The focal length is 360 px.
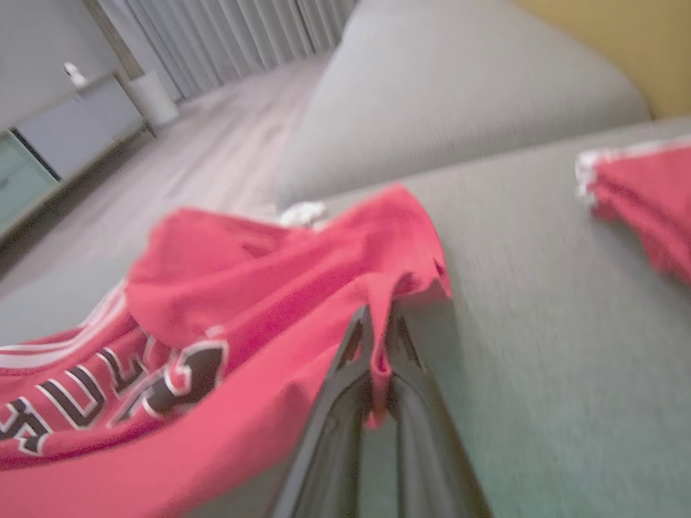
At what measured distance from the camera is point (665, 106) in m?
0.425

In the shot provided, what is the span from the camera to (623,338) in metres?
0.156

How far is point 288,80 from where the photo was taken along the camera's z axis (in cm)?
279.4

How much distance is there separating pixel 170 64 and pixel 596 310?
4.264 m

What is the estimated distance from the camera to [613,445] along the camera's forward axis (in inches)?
5.02

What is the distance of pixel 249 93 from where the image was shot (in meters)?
2.945

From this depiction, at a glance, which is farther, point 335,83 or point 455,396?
point 335,83

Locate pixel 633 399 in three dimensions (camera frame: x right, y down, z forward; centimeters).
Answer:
(12.5, 6.0, 13.6)

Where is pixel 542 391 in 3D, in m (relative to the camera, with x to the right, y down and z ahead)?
(0.091, 0.061, 0.152)

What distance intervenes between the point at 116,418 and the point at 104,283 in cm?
25.8

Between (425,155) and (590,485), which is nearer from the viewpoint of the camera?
(590,485)

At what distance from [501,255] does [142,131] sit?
3466 mm

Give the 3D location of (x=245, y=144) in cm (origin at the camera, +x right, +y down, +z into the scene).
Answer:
(-51.5, -59.3, 195.5)

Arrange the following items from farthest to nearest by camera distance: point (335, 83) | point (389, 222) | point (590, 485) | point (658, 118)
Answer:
1. point (335, 83)
2. point (658, 118)
3. point (389, 222)
4. point (590, 485)

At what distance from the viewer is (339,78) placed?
2.664 feet

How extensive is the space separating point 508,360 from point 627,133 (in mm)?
283

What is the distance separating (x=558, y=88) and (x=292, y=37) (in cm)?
338.4

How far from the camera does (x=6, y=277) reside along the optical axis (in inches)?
68.90

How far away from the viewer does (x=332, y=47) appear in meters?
3.268

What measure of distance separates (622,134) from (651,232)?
21.4 centimetres

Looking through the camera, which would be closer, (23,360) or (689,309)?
(689,309)

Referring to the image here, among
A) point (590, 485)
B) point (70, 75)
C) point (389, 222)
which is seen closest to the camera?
point (590, 485)

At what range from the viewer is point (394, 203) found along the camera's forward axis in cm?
24.8
